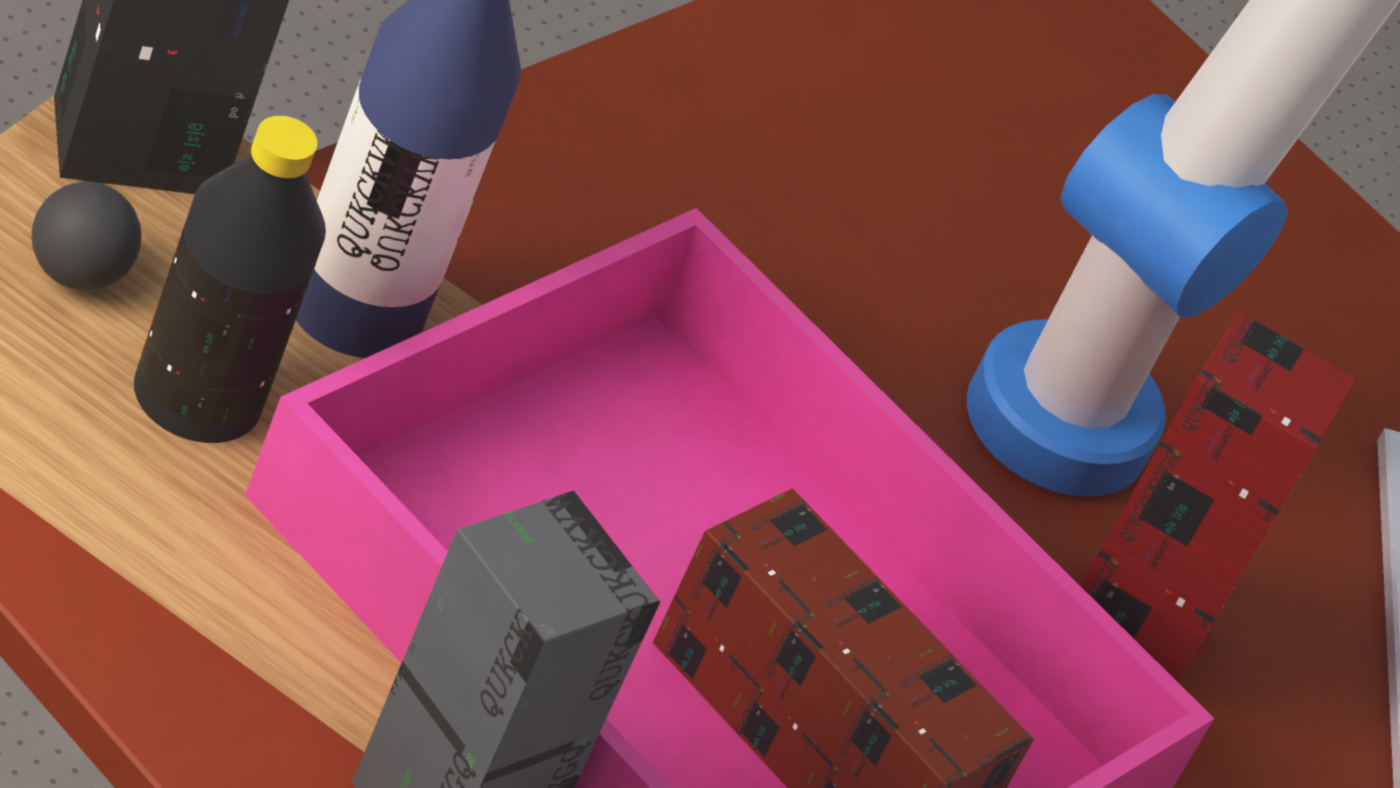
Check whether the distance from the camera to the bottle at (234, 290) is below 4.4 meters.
yes
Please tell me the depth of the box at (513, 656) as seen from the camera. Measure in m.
Its depth is about 2.2 meters.
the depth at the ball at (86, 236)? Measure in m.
I'd estimate 2.4 meters.
